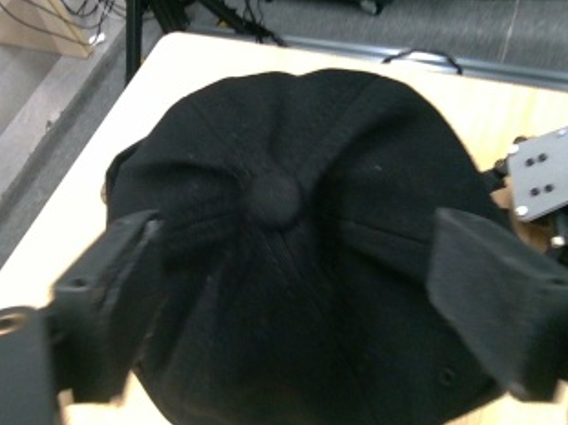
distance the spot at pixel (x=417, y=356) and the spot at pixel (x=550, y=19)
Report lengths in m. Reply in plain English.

Estimated: 1.5 m.

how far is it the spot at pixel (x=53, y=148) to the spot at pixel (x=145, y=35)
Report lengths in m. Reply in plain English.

Estimated: 0.6 m.

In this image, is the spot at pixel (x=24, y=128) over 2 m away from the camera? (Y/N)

N

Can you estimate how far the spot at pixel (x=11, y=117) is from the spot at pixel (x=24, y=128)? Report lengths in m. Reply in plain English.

approx 0.1 m

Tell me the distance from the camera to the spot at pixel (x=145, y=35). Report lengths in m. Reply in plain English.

1.5 m.

